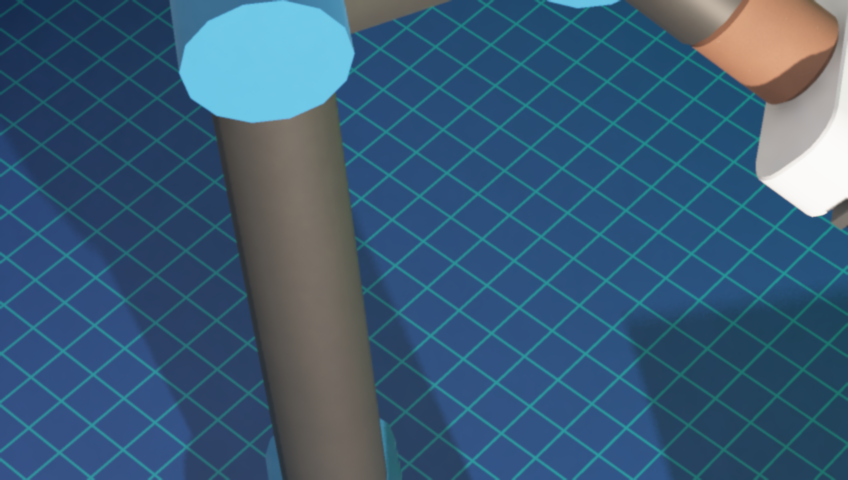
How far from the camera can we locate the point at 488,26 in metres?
1.466

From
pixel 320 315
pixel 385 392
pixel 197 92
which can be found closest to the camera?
pixel 197 92

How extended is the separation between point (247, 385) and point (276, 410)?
0.860ft

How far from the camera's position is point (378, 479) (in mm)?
1092

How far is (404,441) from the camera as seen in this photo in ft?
4.206

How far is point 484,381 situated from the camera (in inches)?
51.42

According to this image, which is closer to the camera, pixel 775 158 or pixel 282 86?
pixel 282 86

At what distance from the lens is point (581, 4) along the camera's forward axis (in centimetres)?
97.2

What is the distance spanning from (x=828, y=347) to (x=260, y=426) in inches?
11.73

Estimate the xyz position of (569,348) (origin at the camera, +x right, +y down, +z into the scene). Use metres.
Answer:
(0.076, 0.056, 1.320)

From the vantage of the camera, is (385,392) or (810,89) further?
(385,392)

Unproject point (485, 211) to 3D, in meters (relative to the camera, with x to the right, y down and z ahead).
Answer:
(0.033, -0.015, 1.378)

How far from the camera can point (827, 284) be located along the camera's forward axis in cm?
134.9

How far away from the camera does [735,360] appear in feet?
4.320

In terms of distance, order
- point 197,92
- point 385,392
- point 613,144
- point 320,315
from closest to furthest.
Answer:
point 197,92 → point 320,315 → point 385,392 → point 613,144

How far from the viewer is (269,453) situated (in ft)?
3.722

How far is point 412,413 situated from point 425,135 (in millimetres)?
189

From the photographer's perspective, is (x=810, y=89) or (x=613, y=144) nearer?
(x=810, y=89)

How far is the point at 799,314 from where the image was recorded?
4.384 ft

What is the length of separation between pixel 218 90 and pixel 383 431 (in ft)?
1.011

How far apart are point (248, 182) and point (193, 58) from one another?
0.085 metres

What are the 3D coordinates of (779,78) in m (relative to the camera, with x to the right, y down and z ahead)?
(0.138, -0.063, 0.989)

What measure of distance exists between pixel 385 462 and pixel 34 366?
0.274m
